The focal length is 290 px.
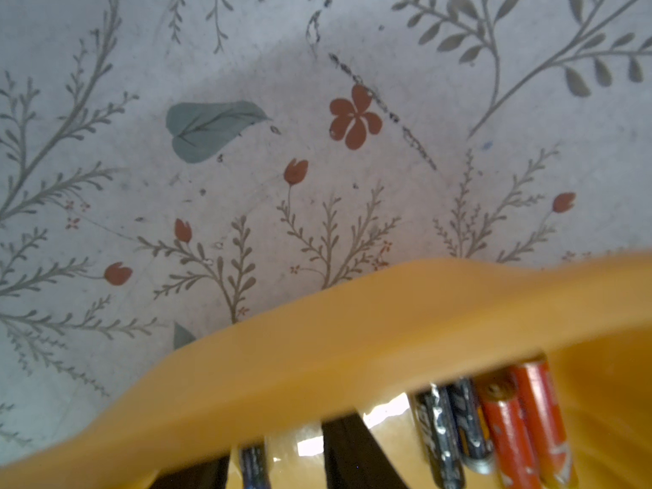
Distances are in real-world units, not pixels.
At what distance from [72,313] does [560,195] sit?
0.538 feet

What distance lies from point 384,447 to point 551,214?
3.42 inches

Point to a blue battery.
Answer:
[253, 470]

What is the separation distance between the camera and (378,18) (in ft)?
0.287

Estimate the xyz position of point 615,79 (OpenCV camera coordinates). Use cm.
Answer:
(8.1, -4.4, 9.5)

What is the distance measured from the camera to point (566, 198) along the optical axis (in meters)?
0.098

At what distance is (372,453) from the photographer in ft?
0.221

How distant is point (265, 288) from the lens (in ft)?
0.309

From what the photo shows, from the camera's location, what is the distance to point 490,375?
0.096 m

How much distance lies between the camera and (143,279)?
90mm

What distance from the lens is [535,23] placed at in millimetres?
92

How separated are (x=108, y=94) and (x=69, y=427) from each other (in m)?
0.114

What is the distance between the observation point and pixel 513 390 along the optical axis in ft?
0.306

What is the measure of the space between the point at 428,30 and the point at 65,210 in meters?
0.128

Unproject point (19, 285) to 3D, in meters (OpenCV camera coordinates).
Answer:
(-0.110, 0.014, 0.087)
